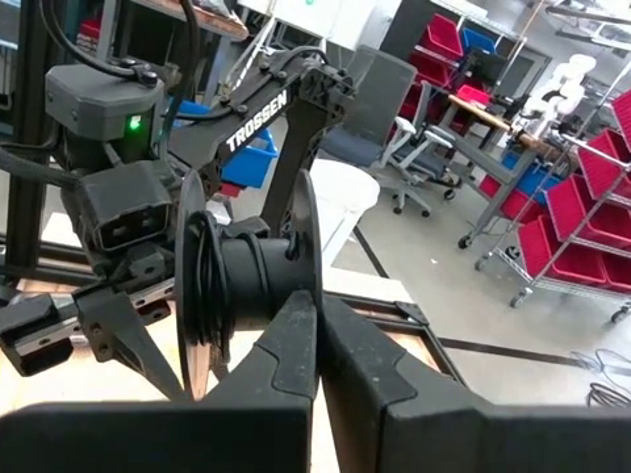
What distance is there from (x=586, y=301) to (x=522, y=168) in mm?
1330

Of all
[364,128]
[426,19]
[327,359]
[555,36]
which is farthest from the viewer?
[555,36]

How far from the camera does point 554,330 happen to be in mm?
3074

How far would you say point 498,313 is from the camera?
2.96 m

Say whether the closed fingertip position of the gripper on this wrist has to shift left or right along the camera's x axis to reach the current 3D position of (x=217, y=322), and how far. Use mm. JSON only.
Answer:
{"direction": "left", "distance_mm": 29}

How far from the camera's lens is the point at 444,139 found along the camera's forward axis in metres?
3.67

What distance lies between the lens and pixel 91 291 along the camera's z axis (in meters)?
0.24

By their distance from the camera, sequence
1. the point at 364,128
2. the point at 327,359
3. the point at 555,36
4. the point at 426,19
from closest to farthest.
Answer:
the point at 327,359 < the point at 364,128 < the point at 426,19 < the point at 555,36

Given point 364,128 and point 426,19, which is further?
point 426,19

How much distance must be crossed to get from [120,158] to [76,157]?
0.086 ft

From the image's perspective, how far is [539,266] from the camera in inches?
121.21

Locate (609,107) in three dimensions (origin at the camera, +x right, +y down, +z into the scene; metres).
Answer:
(1.908, -0.846, 2.946)

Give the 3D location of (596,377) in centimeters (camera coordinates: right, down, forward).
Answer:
(171.5, 87.1, 275.4)

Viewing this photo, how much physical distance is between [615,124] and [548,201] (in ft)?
2.08

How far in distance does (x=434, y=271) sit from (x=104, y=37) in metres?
2.50

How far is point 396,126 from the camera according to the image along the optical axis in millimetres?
3171

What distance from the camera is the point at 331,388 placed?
0.09 meters

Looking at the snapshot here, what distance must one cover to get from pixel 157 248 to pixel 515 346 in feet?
9.31

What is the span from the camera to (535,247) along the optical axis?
3172 millimetres

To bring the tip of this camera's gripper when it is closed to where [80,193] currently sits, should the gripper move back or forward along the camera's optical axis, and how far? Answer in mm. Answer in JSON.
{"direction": "forward", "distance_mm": 119}

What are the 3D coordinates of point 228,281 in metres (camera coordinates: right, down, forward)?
(-0.026, 0.013, 0.121)

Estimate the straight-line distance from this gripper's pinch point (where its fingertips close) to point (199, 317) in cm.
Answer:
3.5

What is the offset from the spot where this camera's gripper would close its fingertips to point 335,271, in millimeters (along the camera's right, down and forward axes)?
(42, 59, 848)

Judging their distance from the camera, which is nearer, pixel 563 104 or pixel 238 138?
pixel 238 138

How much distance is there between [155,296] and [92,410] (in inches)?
9.81

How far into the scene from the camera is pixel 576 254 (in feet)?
10.35

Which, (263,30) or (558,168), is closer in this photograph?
(558,168)
